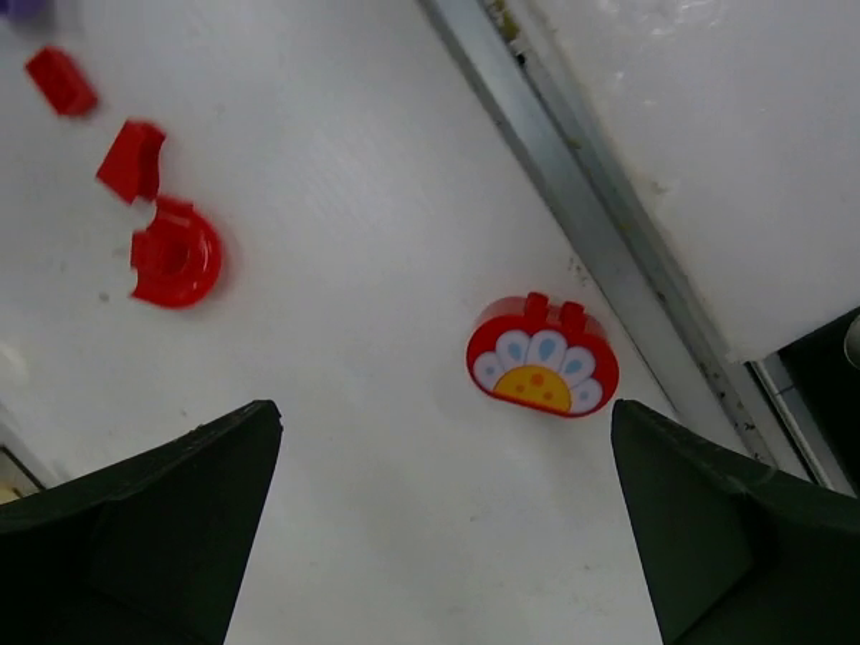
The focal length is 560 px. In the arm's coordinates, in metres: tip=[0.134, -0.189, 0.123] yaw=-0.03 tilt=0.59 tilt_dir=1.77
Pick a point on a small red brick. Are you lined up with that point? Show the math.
Small red brick: at (60, 80)
Where the gripper would land: (480, 328)
Gap right in the image ≈ -0.183 m
Gap up in the image ≈ 0.100 m
Image right, in the arm's axes = (cos(yaw), sin(yaw)) = (cos(-0.03), sin(-0.03)) = (1.000, -0.030)
Image up, in the arm's axes = (-sin(yaw), cos(yaw)) = (0.030, 1.000)
Move = gap right × image right + gap up × image up = -0.183 × (1.000, -0.030) + 0.100 × (0.030, 1.000) = (-0.180, 0.105) m
New position = tip + move = (0.134, -0.189) + (-0.180, 0.105) = (-0.046, -0.084) m
Length of the move = √((-0.180)² + 0.105²) = 0.208 m
Lined up (within 0.02 m)? 0.208 ≥ 0.02, so no
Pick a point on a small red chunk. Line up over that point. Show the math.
Small red chunk: at (132, 158)
Where the gripper would land: (480, 328)
Gap right in the image ≈ -0.153 m
Gap up in the image ≈ 0.068 m
Image right, in the arm's axes = (cos(yaw), sin(yaw)) = (cos(-0.03), sin(-0.03)) = (1.000, -0.030)
Image up, in the arm's axes = (-sin(yaw), cos(yaw)) = (0.030, 1.000)
Move = gap right × image right + gap up × image up = -0.153 × (1.000, -0.030) + 0.068 × (0.030, 1.000) = (-0.151, 0.073) m
New position = tip + move = (0.134, -0.189) + (-0.151, 0.073) = (-0.017, -0.116) m
Length of the move = √((-0.151)² + 0.073²) = 0.168 m
Lined up before the move (within 0.02 m)? 0.168 ≥ 0.02, so no
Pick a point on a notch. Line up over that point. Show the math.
Notch: at (175, 255)
Where the gripper would land: (480, 328)
Gap right in the image ≈ -0.141 m
Gap up in the image ≈ 0.026 m
Image right, in the arm's axes = (cos(yaw), sin(yaw)) = (cos(-0.03), sin(-0.03)) = (1.000, -0.030)
Image up, in the arm's axes = (-sin(yaw), cos(yaw)) = (0.030, 1.000)
Move = gap right × image right + gap up × image up = -0.141 × (1.000, -0.030) + 0.026 × (0.030, 1.000) = (-0.140, 0.030) m
New position = tip + move = (0.134, -0.189) + (-0.140, 0.030) = (-0.006, -0.159) m
Length of the move = √((-0.140)² + 0.030²) = 0.143 m
Lined up before the move (within 0.02 m)? 0.143 ≥ 0.02, so no
